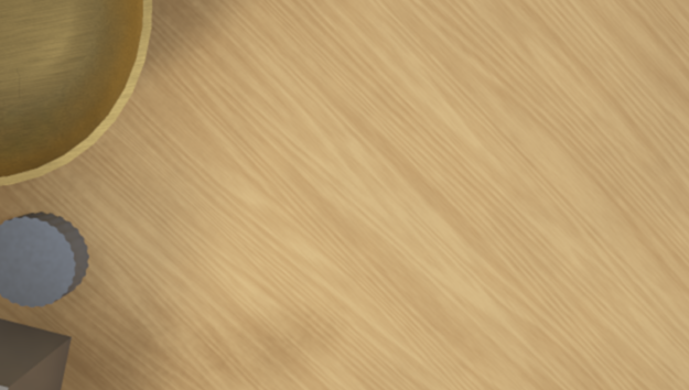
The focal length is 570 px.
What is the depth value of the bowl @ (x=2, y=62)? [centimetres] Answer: 22.6 cm.
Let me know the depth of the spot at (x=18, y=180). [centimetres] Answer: 20.5 cm.
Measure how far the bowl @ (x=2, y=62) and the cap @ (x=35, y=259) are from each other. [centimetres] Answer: 7.9 cm.
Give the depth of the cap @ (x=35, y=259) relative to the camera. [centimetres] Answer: 22.7 cm.
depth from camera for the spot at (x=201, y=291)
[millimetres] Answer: 242 mm.
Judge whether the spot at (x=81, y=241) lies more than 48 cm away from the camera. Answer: No.
